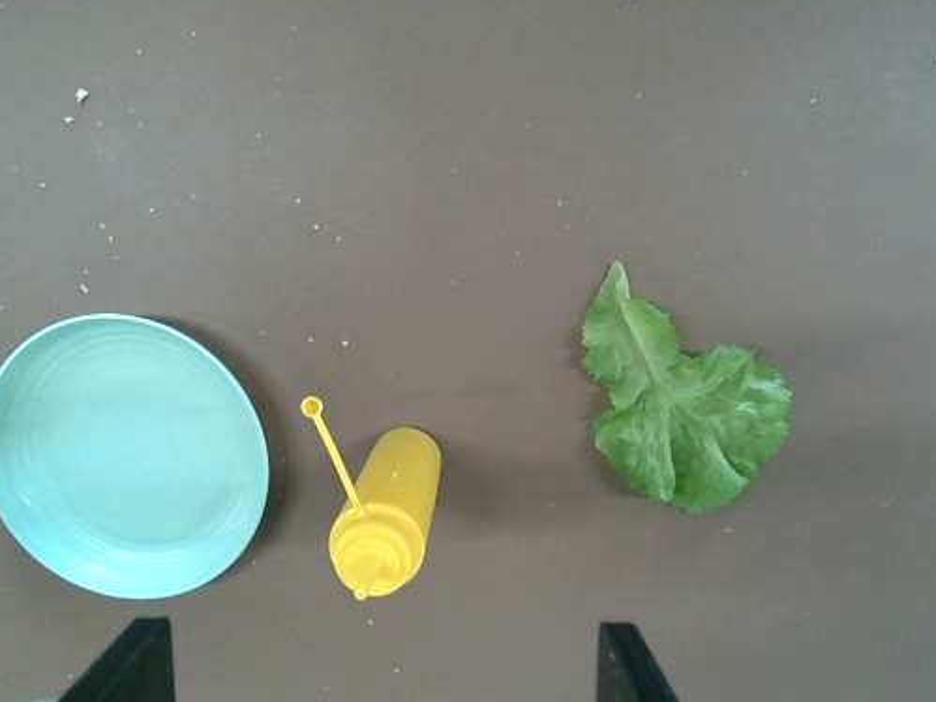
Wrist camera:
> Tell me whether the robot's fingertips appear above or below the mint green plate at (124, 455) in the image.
below
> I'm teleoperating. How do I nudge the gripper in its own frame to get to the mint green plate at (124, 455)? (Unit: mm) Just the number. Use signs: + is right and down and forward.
[-204, 35, 336]
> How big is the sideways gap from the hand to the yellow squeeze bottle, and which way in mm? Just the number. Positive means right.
-14
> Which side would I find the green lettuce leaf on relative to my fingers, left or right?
right
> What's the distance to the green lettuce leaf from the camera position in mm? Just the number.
465
